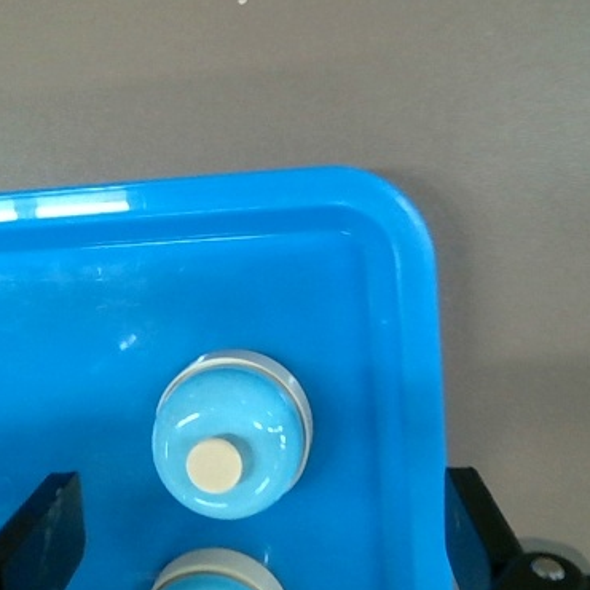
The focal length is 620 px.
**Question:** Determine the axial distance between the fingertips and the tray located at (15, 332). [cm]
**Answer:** 10.8 cm

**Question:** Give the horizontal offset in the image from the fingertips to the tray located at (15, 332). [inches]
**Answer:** Left by 4.5 in

